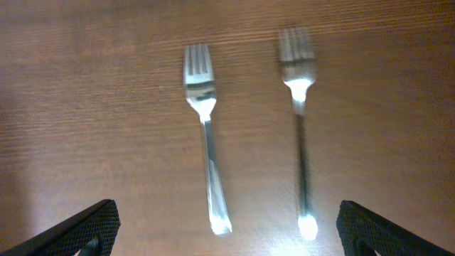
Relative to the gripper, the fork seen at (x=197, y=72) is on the left.
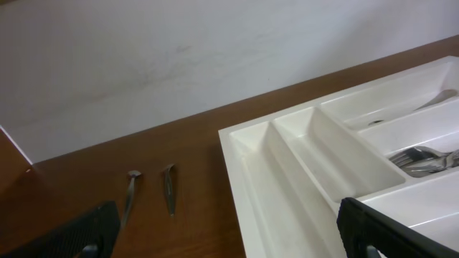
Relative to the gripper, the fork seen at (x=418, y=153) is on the right.
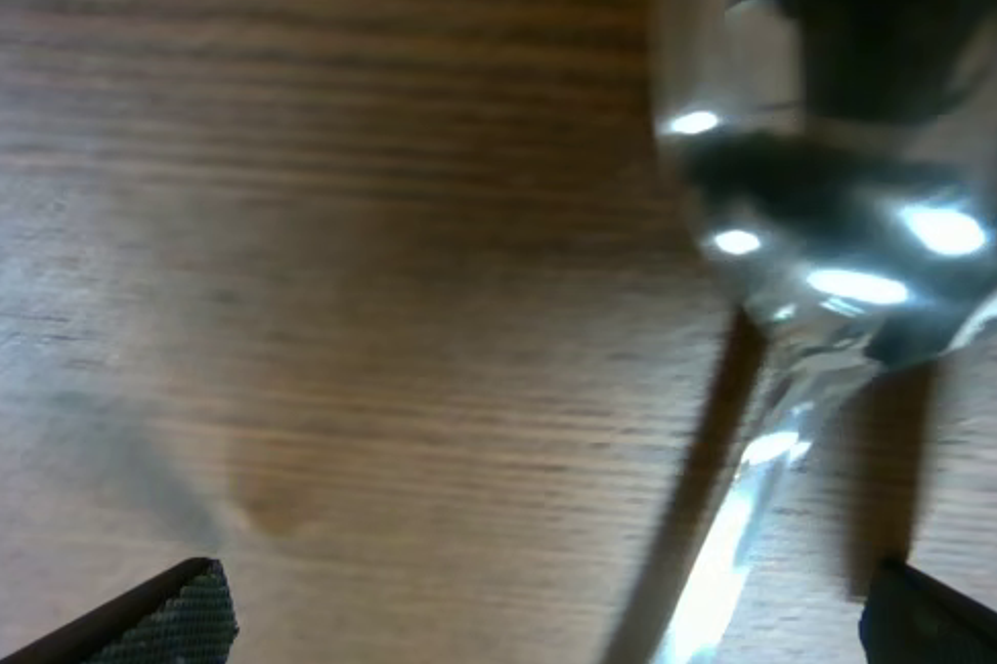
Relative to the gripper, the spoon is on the right.
